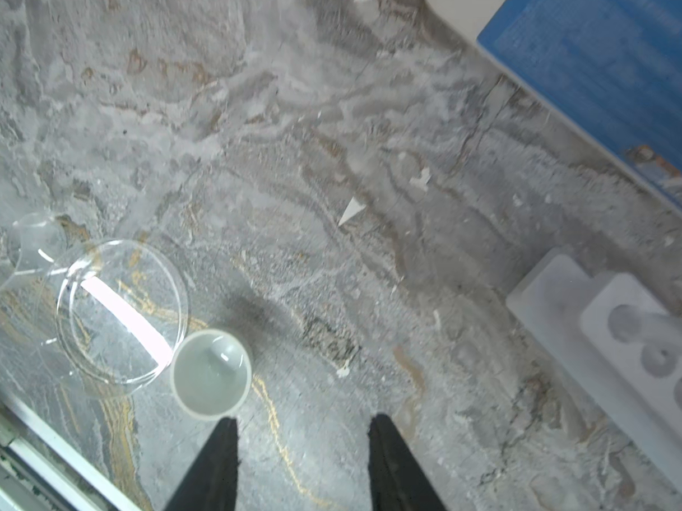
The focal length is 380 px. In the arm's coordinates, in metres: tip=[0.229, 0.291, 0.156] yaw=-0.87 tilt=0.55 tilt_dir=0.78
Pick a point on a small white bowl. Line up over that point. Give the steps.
Small white bowl: pixel (211, 359)
Where the gripper would land: (310, 327)
Offset right in the picture ≈ -0.061 m
Offset up in the picture ≈ -0.018 m
Picture right, in the arm's axes = (cos(yaw), sin(yaw)) = (cos(-0.87), sin(-0.87)) = (0.645, -0.764)
Picture up, in the arm's axes = (-sin(yaw), cos(yaw)) = (0.764, 0.645)
Move = offset right · picture right + offset up · picture up = -0.061 · (0.645, -0.764) + (-0.018) · (0.764, 0.645) = (-0.053, 0.035) m
Target = tip + move = (0.229, 0.291) + (-0.053, 0.035) = (0.176, 0.326) m
Length of the move = √((-0.053)² + 0.035²) = 0.064 m
Already lined up (within 0.02 m)? 0.064 ≥ 0.02, so no
